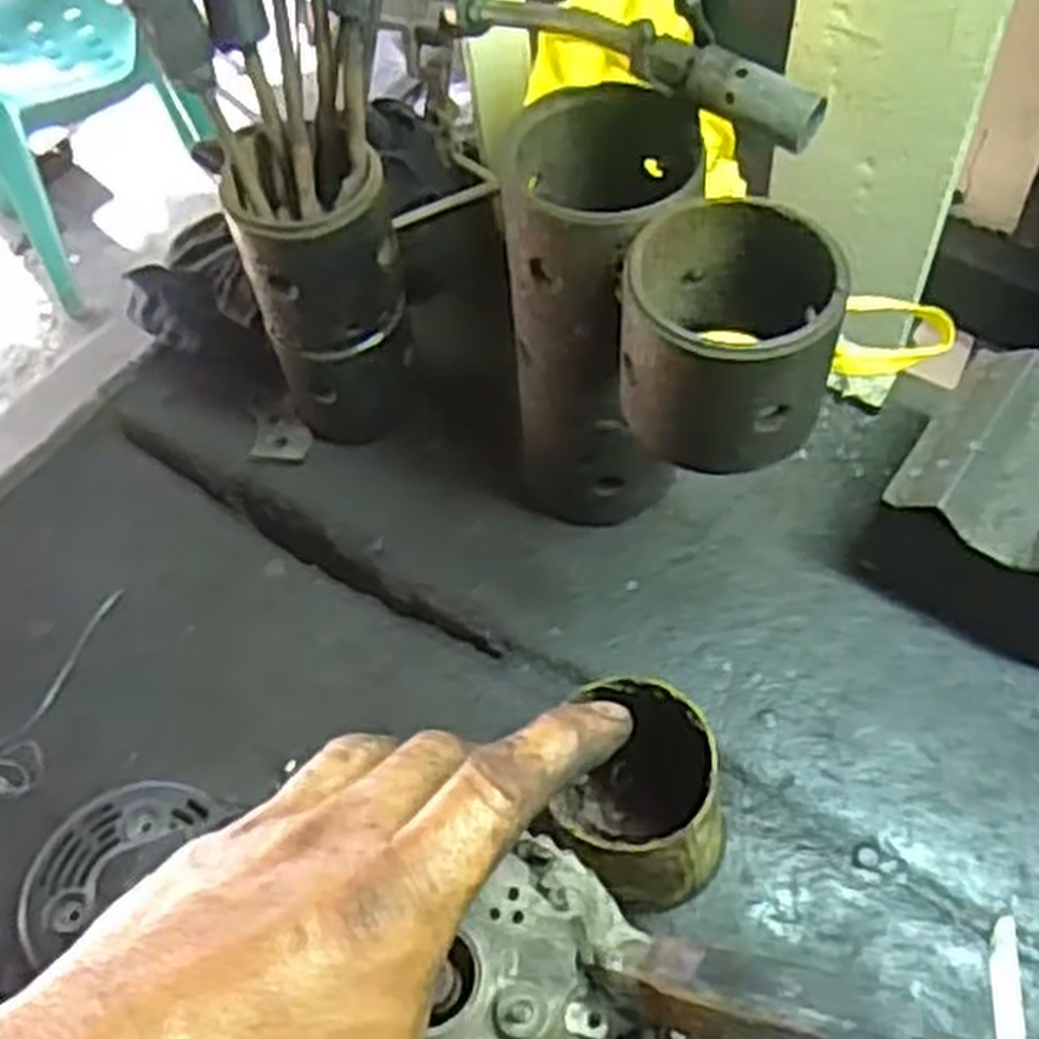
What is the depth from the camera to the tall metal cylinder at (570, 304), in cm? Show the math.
Edges: (603, 83), (603, 525)
Physical size across the view ≈ 22.3 cm
Size in the image = 525 - 83 = 442 px
Focal length ≈ 1140 px
Depth = focal length × physical size / size in the image = 1140 × 22.3 / 442 = 57.5 cm
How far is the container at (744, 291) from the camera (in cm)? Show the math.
Edges: (733, 200), (733, 474)
Physical size across the view ≈ 11.6 cm
Size in the image = 474 - 200 = 274 px
Depth = focal length × physical size / size in the image = 1140 × 11.6 / 274 = 48.3 cm
